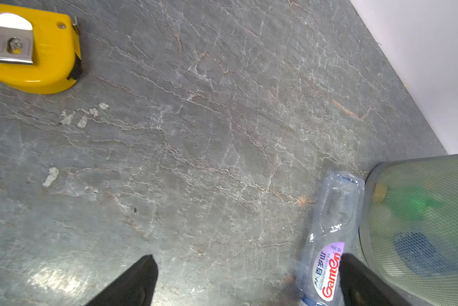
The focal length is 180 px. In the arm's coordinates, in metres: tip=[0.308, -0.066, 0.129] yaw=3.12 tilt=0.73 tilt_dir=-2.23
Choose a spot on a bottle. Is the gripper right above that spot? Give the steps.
Bottle: at (334, 230)
Going straight down, the gripper lands at: (190, 223)
Offset right in the image ~ 0.167 m
Offset up in the image ~ -0.016 m
Image right, in the arm's axes = (cos(yaw), sin(yaw)) = (cos(3.12), sin(3.12)) = (-1.000, 0.022)
Image up, in the arm's axes = (-sin(yaw), cos(yaw)) = (-0.022, -1.000)
Move = offset right * image right + offset up * image up = 0.167 * (-1.000, 0.022) + (-0.016) * (-0.022, -1.000) = (-0.167, 0.020) m
New position = tip + move = (0.308, -0.066) + (-0.167, 0.020) = (0.141, -0.046) m
Length of the move = sqrt((-0.167)**2 + 0.020**2) = 0.168 m
Lined up (within 0.02 m)? 0.168 >= 0.02, so no
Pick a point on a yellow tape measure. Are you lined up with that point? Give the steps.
Yellow tape measure: at (28, 40)
Going straight down, the gripper lands at: (190, 223)
Offset right in the image ~ -0.123 m
Offset up in the image ~ 0.134 m
Image right, in the arm's axes = (cos(yaw), sin(yaw)) = (cos(3.12), sin(3.12)) = (-1.000, 0.022)
Image up, in the arm's axes = (-sin(yaw), cos(yaw)) = (-0.022, -1.000)
Move = offset right * image right + offset up * image up = -0.123 * (-1.000, 0.022) + 0.134 * (-0.022, -1.000) = (0.120, -0.137) m
New position = tip + move = (0.308, -0.066) + (0.120, -0.137) = (0.428, -0.203) m
Length of the move = sqrt(0.120**2 + (-0.137)**2) = 0.182 m
Lined up (within 0.02 m)? 0.182 >= 0.02, so no
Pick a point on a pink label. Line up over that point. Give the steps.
Pink label: at (325, 274)
Going straight down, the gripper lands at: (190, 223)
Offset right in the image ~ 0.144 m
Offset up in the image ~ -0.060 m
Image right, in the arm's axes = (cos(yaw), sin(yaw)) = (cos(3.12), sin(3.12)) = (-1.000, 0.022)
Image up, in the arm's axes = (-sin(yaw), cos(yaw)) = (-0.022, -1.000)
Move = offset right * image right + offset up * image up = 0.144 * (-1.000, 0.022) + (-0.060) * (-0.022, -1.000) = (-0.143, 0.063) m
New position = tip + move = (0.308, -0.066) + (-0.143, 0.063) = (0.165, -0.003) m
Length of the move = sqrt((-0.143)**2 + 0.063**2) = 0.156 m
Lined up before the move (within 0.02 m)? 0.156 >= 0.02, so no
